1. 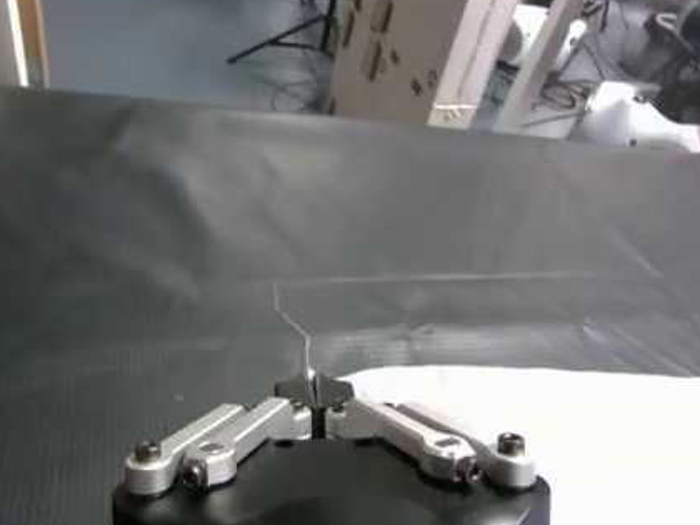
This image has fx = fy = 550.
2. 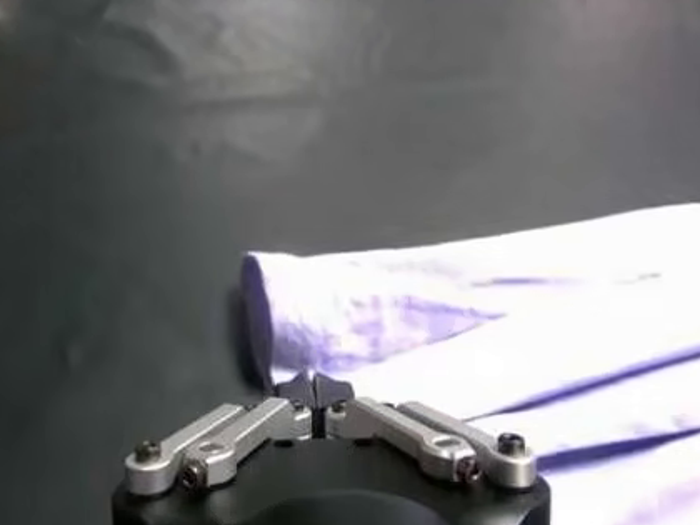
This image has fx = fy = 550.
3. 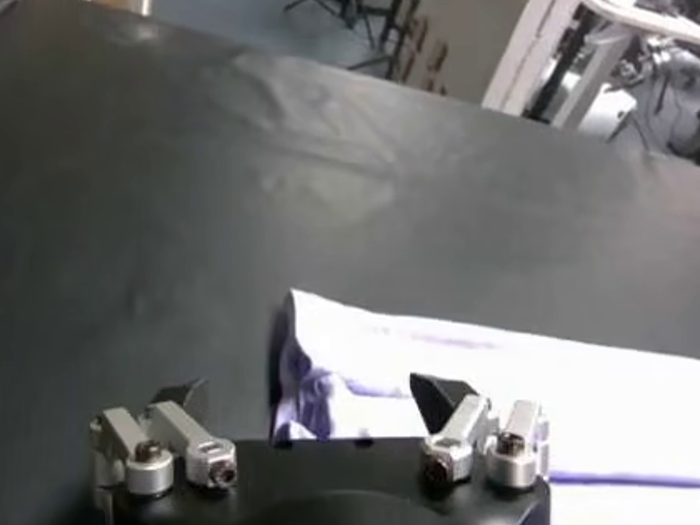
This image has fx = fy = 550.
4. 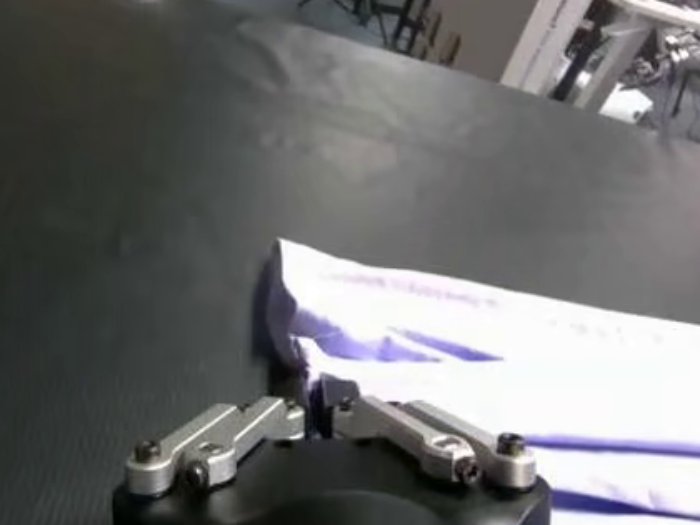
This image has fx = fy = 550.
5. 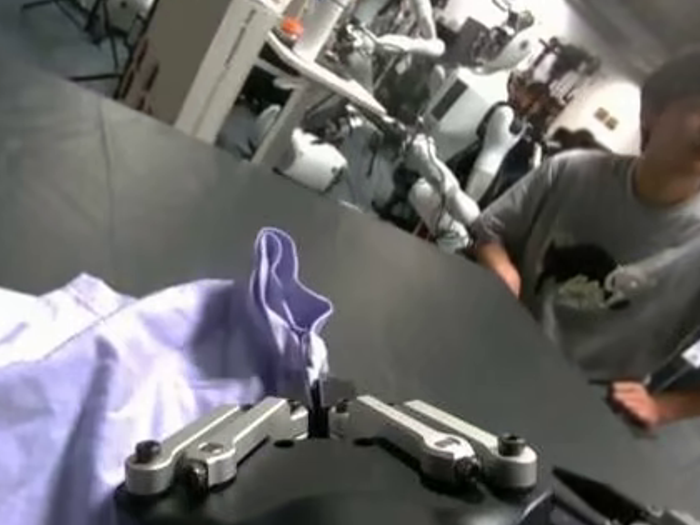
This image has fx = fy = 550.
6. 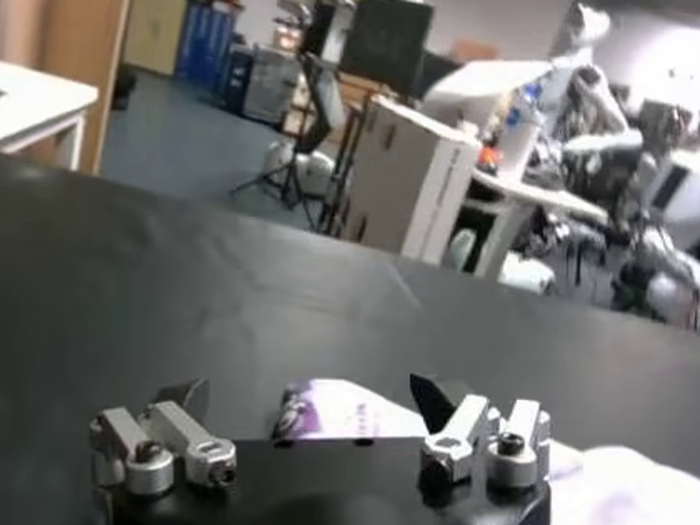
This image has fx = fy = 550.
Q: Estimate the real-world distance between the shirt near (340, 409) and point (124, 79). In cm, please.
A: Approximately 512.9 cm.
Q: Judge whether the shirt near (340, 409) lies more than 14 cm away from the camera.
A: yes
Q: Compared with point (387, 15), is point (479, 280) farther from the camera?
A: no
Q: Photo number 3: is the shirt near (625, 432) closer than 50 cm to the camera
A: yes
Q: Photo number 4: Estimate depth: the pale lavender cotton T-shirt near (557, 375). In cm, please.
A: Approximately 27.4 cm.
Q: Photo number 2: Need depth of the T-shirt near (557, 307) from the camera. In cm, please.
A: Roughly 27.3 cm from the viewpoint.
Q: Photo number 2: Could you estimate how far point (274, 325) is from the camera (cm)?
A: Estimated at 23.5 cm.
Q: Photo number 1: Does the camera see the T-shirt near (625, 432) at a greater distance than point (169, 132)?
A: no
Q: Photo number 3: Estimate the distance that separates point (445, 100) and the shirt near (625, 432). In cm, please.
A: About 39.6 cm apart.
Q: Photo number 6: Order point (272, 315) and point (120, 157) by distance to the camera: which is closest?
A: Looks like point (272, 315).
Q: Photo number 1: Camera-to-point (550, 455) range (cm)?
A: Close to 23.6 cm.
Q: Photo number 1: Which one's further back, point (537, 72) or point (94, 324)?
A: Looks like point (537, 72).
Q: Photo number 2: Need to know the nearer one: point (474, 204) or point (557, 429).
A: That's point (557, 429).
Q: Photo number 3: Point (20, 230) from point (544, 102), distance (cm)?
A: Just about 252.3 cm.
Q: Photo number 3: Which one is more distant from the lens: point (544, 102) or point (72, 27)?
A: Point (544, 102) lies farther out.
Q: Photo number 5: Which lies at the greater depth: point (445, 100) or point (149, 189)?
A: Point (445, 100) lies farther out.
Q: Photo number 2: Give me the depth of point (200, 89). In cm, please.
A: About 37.9 cm.
